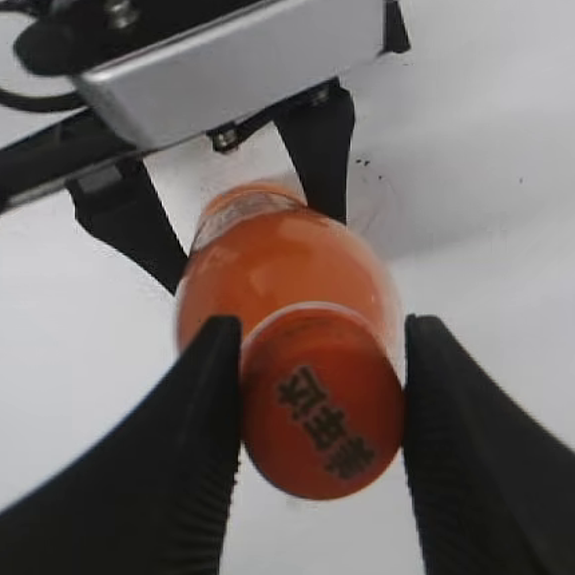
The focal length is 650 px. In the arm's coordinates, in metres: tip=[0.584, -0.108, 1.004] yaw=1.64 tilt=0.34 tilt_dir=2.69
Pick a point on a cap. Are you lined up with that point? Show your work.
Cap: pixel (326, 411)
Spot straight below the gripper: (325, 372)
Gap right in the picture ≈ -0.003 m
Gap up in the picture ≈ -0.002 m
Picture right, in the arm's axes = (cos(yaw), sin(yaw)) = (cos(1.64), sin(1.64)) = (-0.069, 0.998)
Picture up, in the arm's axes = (-sin(yaw), cos(yaw)) = (-0.998, -0.069)
Move = gap right × picture right + gap up × picture up = -0.003 × (-0.069, 0.998) + (-0.002) × (-0.998, -0.069) = (0.002, -0.003) m
Goal = tip + move = (0.584, -0.108) + (0.002, -0.003) = (0.586, -0.111) m
Distance to move = √(0.002² + (-0.003)²) = 0.004 m
Lined up (within 0.02 m)? 0.004 < 0.02, so yes
